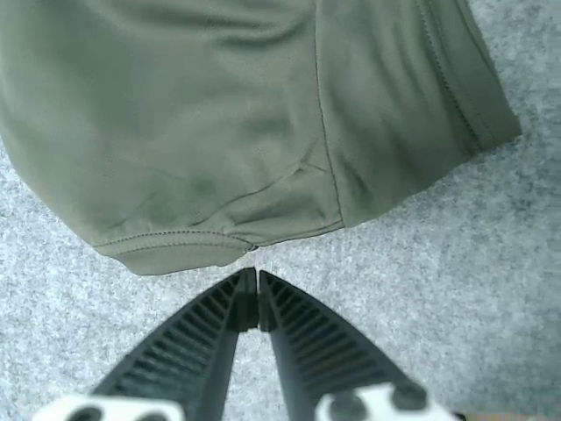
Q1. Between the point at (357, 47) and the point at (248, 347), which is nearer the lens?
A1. the point at (357, 47)

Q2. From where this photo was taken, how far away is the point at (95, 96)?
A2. approx. 20.9 cm

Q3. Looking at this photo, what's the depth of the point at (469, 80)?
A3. approx. 18.3 cm

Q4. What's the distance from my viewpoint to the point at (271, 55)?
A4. approx. 20.4 cm

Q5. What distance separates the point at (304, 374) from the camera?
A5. approx. 8.7 cm

